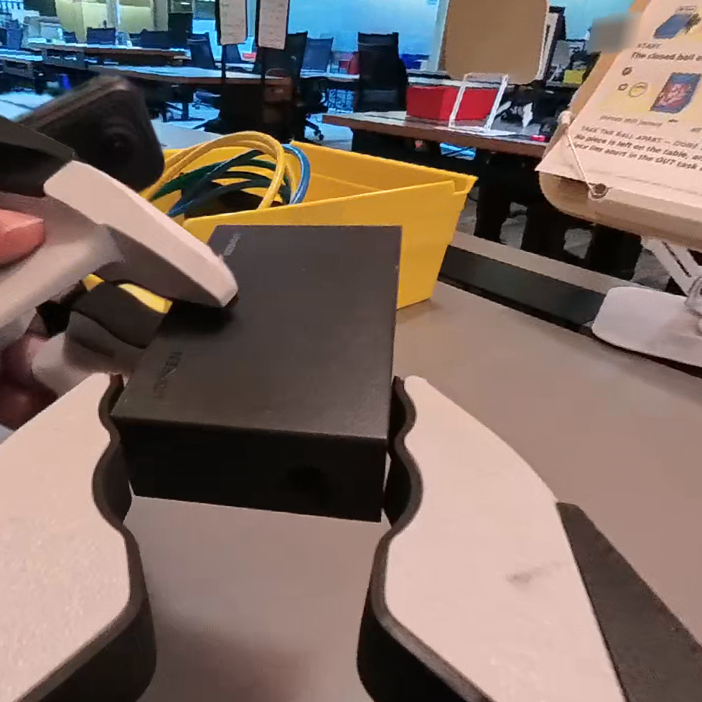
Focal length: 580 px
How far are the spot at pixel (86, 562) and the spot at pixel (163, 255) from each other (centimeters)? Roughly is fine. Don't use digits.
seven centimetres
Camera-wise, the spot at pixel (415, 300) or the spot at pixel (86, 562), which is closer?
the spot at pixel (86, 562)
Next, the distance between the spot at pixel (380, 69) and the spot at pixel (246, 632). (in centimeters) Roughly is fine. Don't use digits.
four hundred seventy-five centimetres
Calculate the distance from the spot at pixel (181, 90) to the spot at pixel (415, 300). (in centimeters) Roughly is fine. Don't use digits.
three hundred thirty-six centimetres
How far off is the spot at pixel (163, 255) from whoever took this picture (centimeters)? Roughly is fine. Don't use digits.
thirteen centimetres
